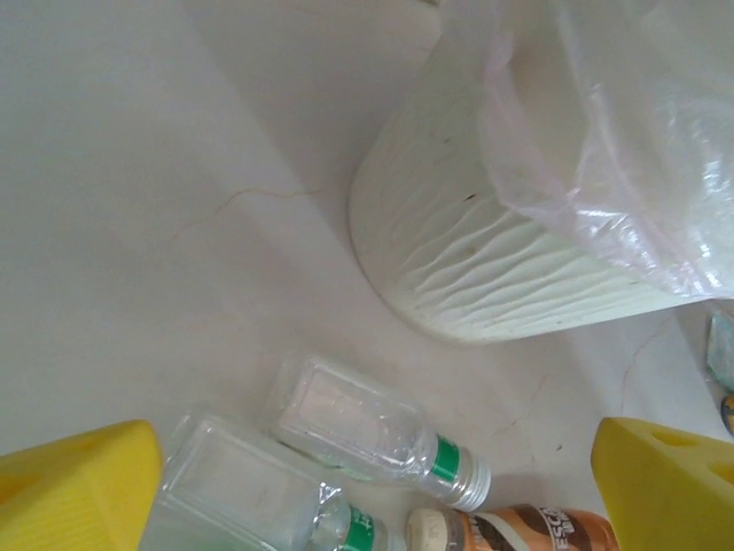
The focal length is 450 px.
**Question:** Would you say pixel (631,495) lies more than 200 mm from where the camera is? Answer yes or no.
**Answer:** No.

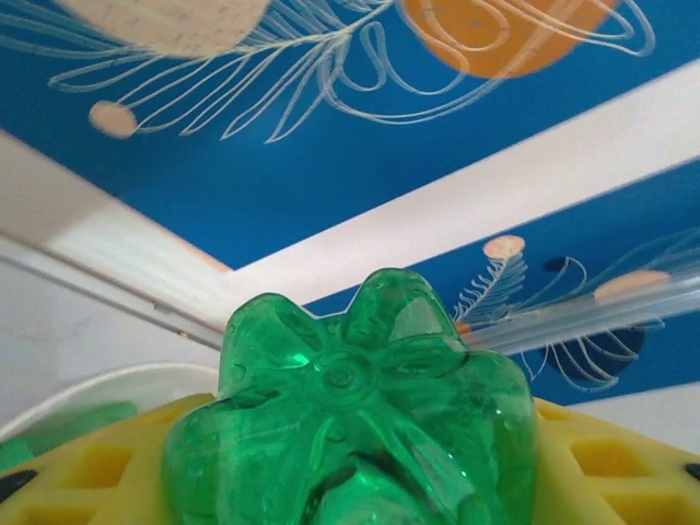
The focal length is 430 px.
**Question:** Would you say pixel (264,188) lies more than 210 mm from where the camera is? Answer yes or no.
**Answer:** Yes.

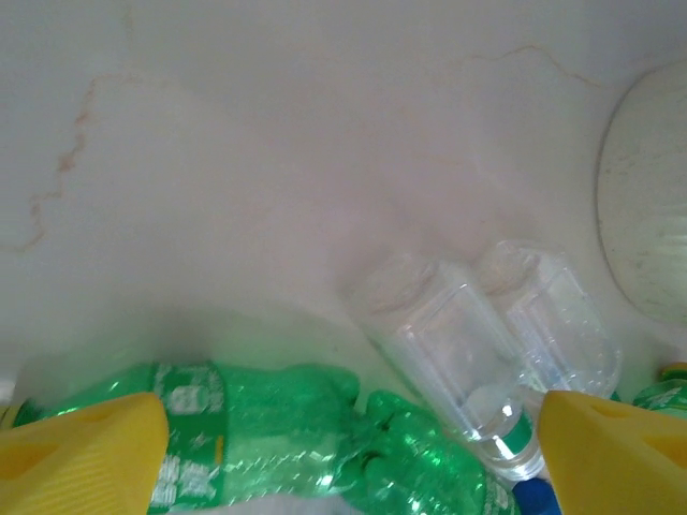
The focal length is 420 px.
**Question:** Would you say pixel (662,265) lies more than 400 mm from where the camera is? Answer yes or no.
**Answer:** No.

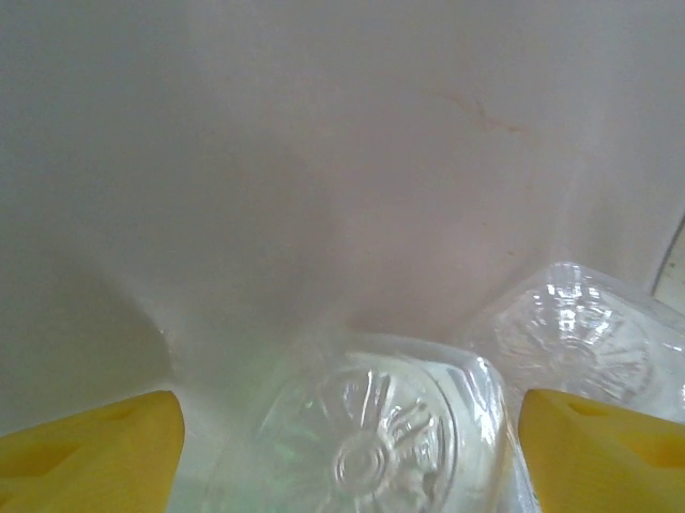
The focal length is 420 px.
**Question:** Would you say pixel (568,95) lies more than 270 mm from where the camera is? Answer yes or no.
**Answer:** No.

